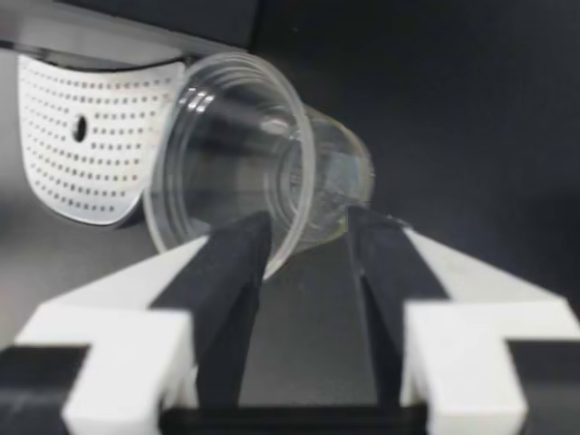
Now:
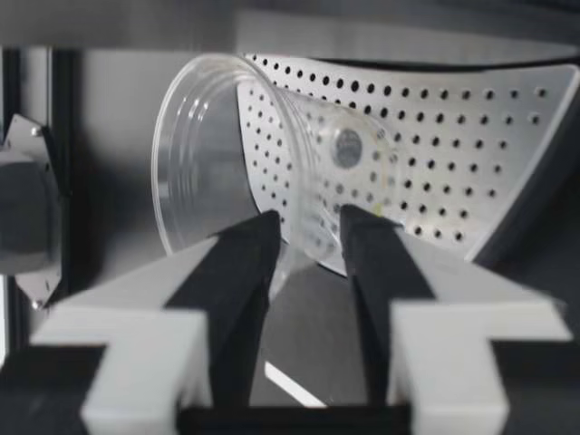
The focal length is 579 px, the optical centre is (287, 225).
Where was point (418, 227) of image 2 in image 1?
[115, 176]
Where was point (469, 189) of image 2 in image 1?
[139, 146]
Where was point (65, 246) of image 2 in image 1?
out of view
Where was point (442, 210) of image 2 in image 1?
[127, 162]
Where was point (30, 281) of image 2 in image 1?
out of view
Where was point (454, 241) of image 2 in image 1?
[132, 181]
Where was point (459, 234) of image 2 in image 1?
[136, 176]
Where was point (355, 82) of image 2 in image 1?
[83, 83]
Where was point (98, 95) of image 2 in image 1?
out of view
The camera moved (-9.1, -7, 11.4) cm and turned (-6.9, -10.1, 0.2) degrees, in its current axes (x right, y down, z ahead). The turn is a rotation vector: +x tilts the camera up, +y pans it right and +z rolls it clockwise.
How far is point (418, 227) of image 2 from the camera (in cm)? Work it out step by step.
Same point in image 1: (115, 176)
Lens distortion: small
With the camera's turn undone = (115, 176) rotated by (6.9, 10.1, -0.2) degrees = (219, 108)
Parallax in x = 219 - 418 = -199 px
Pixels from centre = 219 - 287 = -68 px
Depth = (focal length · move right - pixels from centre · move ahead) / parallax = (579 · (-9.1) - (-68) · 11.4) / (-199) = (-5268.9 - (-775.2)) / (-199) = -4493.7 / (-199) = 22.6 cm
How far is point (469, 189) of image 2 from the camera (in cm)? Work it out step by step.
Same point in image 1: (139, 146)
Lens distortion: small
With the camera's turn undone = (139, 146) rotated by (6.9, 10.1, -0.2) degrees = (242, 77)
Parallax in x = 242 - 469 = -227 px
Pixels from centre = 242 - 287 = -45 px
Depth = (focal length · move right - pixels from centre · move ahead) / parallax = (579 · (-9.1) - (-45) · 11.4) / (-227) = (-5268.9 - (-513)) / (-227) = -4755.9 / (-227) = 21.0 cm
